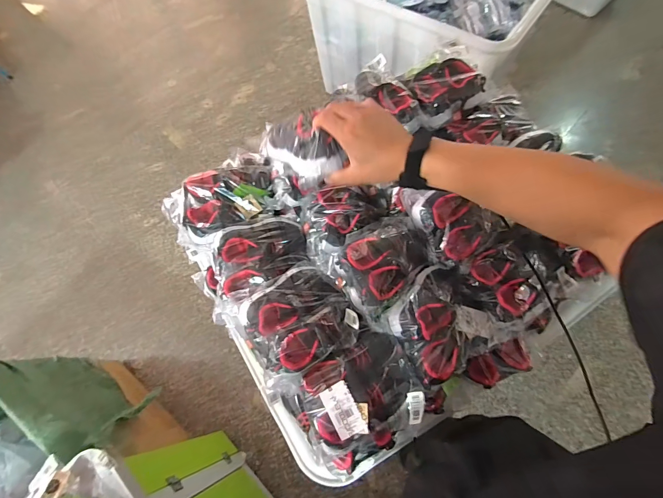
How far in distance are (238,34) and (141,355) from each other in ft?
6.426

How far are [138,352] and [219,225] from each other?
1.090 metres

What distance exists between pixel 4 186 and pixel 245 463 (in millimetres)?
1996

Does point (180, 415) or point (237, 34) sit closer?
point (180, 415)

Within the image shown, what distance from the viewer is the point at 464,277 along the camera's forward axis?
0.675 m

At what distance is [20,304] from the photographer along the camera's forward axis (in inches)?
63.31

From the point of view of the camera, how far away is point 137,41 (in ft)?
7.431

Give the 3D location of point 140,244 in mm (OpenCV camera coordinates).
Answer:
(-943, -22, 1691)

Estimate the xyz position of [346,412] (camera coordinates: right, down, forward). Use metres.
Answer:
(0.025, 0.262, 0.549)

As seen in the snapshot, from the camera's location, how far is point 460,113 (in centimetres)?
75.3

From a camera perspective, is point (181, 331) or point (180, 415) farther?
point (181, 331)

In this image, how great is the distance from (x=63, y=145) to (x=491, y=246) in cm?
241.2

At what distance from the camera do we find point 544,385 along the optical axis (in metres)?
1.406

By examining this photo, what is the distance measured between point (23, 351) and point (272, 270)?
1.539 metres

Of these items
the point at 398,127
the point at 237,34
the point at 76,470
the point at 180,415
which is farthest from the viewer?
the point at 237,34

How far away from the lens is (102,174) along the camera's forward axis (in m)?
1.892

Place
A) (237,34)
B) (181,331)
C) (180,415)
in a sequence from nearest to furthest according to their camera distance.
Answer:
1. (180,415)
2. (181,331)
3. (237,34)

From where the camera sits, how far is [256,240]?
0.698 meters

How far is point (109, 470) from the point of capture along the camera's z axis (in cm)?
68.4

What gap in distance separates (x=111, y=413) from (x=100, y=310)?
0.693 metres

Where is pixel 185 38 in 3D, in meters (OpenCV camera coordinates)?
(-0.957, -1.378, 2.241)

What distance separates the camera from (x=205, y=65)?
7.469ft

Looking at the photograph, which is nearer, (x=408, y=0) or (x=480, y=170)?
(x=480, y=170)
